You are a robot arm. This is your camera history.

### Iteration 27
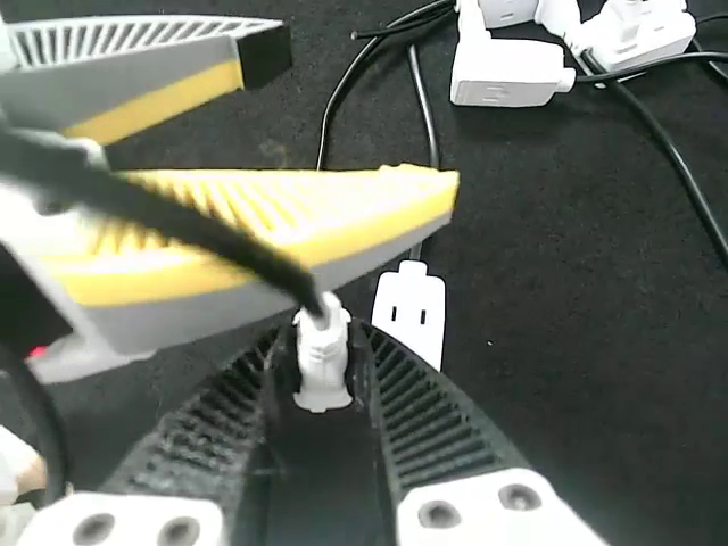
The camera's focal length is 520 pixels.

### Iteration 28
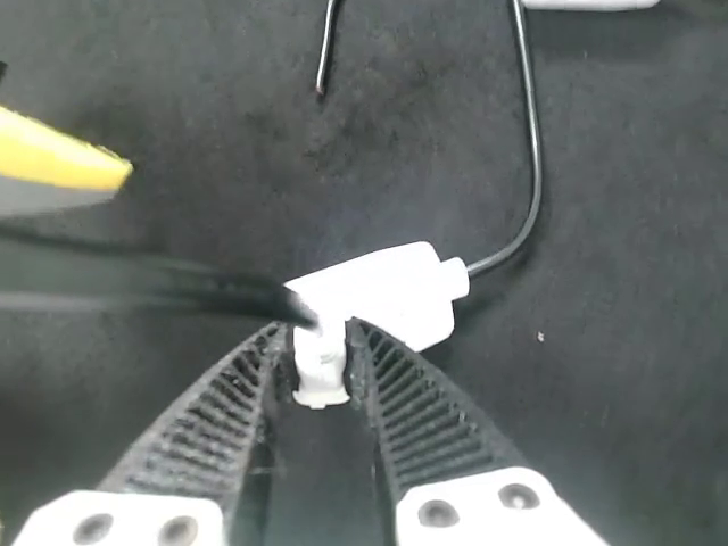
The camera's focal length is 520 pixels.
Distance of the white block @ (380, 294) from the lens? 154 mm
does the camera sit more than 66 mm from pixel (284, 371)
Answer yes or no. Yes
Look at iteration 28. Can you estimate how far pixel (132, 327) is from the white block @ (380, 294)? 88 mm
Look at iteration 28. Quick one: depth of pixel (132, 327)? 177 mm
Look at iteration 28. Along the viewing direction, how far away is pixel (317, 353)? 121 mm
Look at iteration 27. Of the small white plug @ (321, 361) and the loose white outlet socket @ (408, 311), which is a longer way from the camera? The loose white outlet socket
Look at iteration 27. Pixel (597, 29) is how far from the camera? 248 mm
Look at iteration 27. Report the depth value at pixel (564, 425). 211 mm
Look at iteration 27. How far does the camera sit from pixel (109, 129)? 126 mm
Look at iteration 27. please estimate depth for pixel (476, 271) 235 mm
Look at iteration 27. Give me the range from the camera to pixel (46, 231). 75 mm
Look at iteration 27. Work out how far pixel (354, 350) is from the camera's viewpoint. 123 mm
